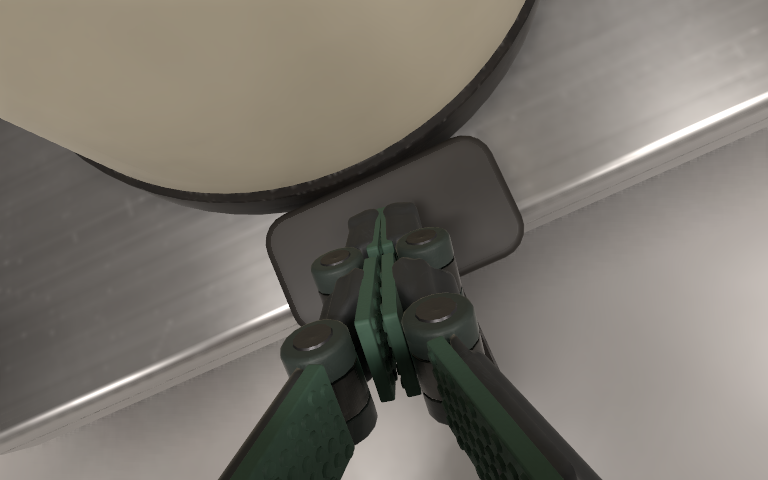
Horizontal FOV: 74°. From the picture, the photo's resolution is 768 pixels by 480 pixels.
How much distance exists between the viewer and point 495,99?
21.2 cm

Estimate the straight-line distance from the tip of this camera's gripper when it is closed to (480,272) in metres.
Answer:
0.121

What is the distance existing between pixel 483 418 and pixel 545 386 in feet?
0.663

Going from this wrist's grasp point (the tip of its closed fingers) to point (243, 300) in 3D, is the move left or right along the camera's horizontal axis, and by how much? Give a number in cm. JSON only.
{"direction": "left", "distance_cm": 6.1}

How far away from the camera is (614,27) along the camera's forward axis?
0.687 ft

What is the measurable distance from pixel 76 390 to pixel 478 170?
0.630 feet

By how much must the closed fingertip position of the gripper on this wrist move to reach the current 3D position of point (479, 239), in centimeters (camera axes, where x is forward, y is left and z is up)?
(1.8, -3.3, 0.6)

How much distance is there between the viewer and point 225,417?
0.288 metres

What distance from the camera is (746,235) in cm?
26.2

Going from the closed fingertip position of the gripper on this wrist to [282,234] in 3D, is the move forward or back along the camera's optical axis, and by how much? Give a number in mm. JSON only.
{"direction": "forward", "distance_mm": 27}

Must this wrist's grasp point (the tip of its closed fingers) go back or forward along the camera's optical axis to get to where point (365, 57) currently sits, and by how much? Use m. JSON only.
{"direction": "back", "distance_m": 0.041}

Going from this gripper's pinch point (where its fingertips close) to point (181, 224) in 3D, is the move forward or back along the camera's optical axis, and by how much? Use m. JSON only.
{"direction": "forward", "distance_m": 0.054}

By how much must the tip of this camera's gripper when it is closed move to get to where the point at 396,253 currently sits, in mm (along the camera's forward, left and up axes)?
(-17, -2, 2)

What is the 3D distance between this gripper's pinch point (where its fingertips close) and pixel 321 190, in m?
0.043

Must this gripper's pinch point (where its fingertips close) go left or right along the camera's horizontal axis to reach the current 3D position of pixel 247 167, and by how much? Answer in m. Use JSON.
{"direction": "left", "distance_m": 0.046}

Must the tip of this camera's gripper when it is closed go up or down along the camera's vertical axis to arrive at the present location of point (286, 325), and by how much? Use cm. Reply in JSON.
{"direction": "down", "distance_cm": 3.2}

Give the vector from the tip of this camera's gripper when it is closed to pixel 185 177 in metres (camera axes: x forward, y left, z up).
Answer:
(0.005, 0.070, 0.028)

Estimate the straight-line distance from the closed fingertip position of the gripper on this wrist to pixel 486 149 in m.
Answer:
0.058

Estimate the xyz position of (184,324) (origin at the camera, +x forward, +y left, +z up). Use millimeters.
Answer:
(216, 85, -36)

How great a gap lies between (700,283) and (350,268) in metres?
0.209
